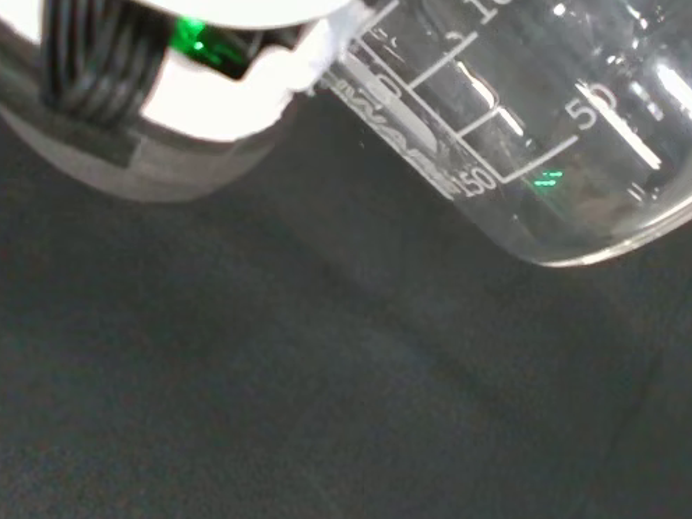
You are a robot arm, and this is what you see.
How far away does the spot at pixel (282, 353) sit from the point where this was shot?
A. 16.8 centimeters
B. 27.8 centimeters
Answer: B.
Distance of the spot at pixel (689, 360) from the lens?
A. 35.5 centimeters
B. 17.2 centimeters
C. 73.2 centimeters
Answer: A.
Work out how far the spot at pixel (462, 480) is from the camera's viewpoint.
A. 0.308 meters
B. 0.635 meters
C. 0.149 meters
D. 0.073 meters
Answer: A.
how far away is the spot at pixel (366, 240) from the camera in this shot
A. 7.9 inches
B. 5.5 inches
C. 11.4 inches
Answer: C.
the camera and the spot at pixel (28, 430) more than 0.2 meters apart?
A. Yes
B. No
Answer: A.
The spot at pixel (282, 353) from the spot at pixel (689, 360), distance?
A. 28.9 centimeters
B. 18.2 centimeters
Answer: B.
